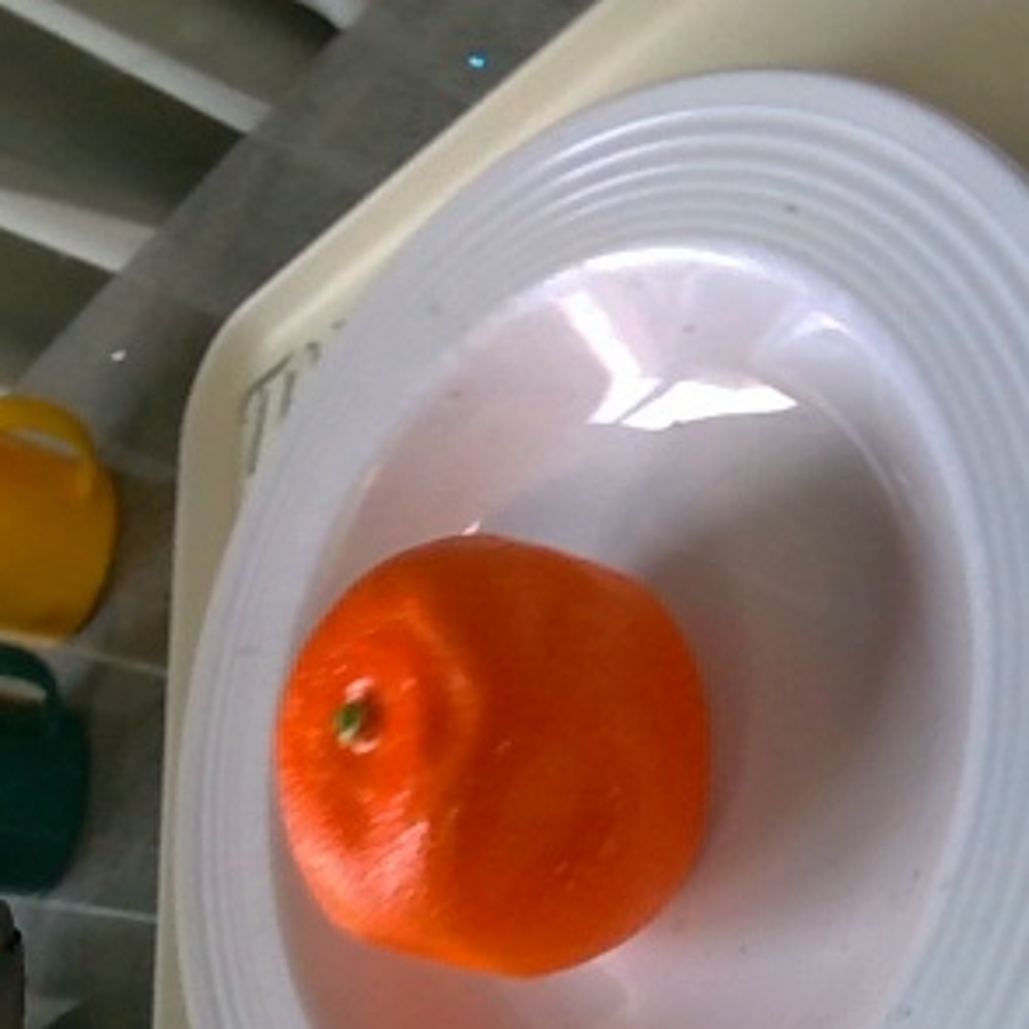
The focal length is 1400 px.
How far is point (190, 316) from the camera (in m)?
0.466
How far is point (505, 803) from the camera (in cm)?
20.7
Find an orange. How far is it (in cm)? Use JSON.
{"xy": [491, 722], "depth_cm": 20.8}
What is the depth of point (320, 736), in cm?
22.7
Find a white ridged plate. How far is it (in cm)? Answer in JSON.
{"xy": [754, 341], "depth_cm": 24.4}
